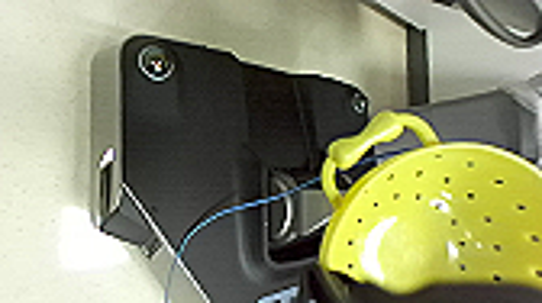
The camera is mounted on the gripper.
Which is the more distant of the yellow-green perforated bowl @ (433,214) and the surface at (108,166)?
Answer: The surface at (108,166)
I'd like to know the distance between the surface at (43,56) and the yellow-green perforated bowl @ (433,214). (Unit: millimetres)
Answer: 787 mm
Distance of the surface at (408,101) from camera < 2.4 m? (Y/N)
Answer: Y
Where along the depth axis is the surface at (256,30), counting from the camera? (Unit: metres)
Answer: 0.960 m
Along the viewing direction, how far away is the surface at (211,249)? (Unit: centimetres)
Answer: 46.8 cm
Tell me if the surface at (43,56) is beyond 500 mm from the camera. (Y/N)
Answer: Y
